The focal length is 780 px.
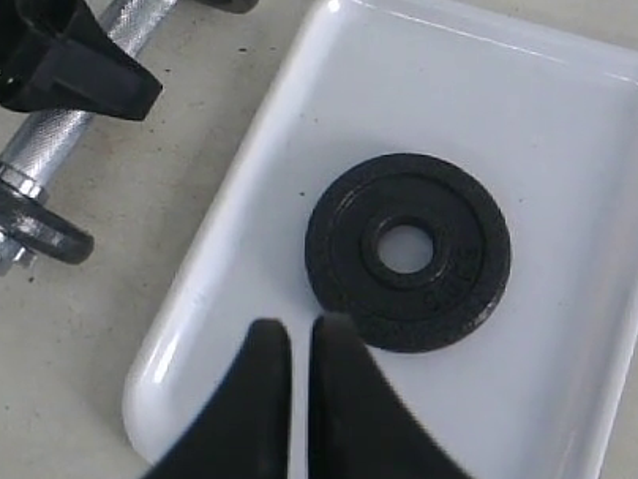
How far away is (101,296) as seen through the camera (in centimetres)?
38.3

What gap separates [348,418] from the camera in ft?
0.290

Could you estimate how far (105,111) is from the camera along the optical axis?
0.326 metres

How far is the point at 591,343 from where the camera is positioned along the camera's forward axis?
1.145 ft

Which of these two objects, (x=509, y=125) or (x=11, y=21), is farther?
(x=509, y=125)

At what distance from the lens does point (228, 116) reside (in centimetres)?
40.8

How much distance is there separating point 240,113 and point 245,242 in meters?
0.073

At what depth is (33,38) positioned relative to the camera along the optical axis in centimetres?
28.6

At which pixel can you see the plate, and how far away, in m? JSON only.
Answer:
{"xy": [408, 252], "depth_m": 0.369}

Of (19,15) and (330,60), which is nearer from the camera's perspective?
(19,15)

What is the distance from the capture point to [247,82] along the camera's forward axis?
0.414 m

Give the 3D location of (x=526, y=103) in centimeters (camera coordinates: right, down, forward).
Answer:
(10.4, -6.8, 39.0)

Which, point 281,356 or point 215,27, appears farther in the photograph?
point 215,27

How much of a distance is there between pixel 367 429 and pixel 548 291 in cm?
29.0

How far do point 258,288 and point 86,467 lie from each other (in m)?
0.109

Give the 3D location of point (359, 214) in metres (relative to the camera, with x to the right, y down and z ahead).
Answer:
(0.019, -0.012, 0.370)

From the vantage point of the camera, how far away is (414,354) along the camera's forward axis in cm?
35.6

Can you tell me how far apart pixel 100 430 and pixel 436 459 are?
309 millimetres
